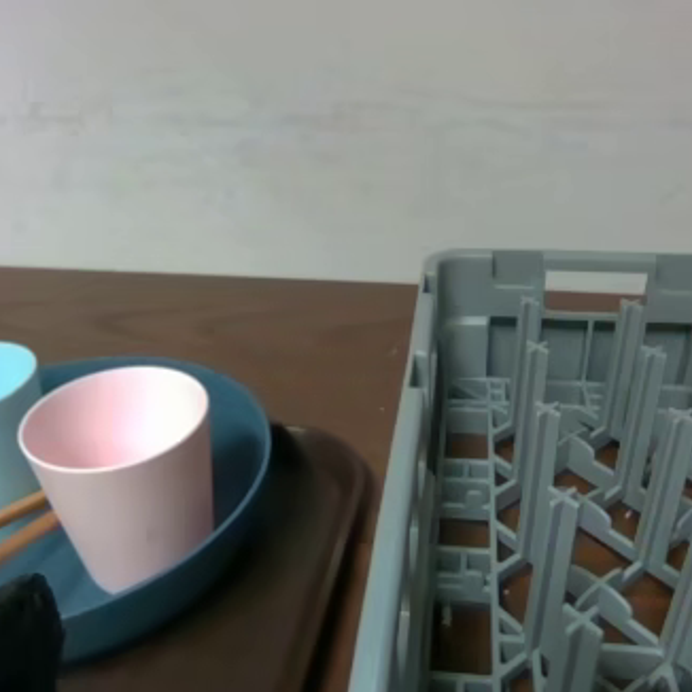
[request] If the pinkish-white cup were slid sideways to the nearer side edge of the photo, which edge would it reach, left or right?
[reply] Left.
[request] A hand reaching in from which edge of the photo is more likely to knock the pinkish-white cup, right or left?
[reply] Left.
